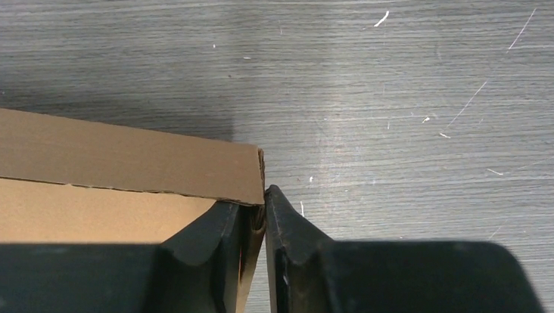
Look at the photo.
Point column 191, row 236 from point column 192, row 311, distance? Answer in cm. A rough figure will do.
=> 3 centimetres or so.
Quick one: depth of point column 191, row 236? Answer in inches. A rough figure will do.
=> Roughly 3 inches.
